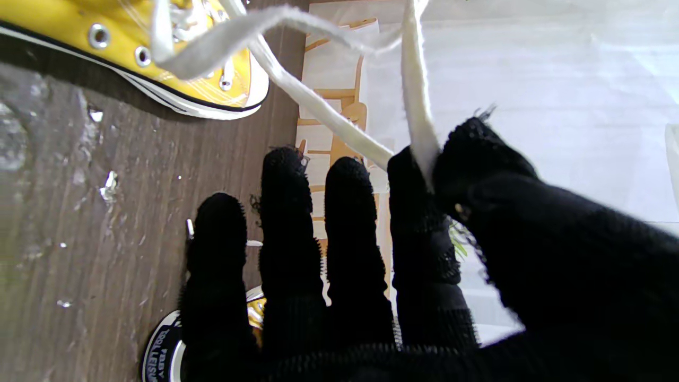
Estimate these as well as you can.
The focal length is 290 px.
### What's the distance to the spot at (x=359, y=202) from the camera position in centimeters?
That's 10.3 cm.

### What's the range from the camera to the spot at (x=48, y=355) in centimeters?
About 13.5 cm from the camera.

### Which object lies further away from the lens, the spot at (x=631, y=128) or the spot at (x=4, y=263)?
The spot at (x=631, y=128) is further.

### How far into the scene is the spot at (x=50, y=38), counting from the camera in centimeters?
Looks like 11.2 cm.

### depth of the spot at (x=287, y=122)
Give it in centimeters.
The depth is 49.5 cm.

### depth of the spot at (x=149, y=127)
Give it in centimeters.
Roughly 19.7 cm.

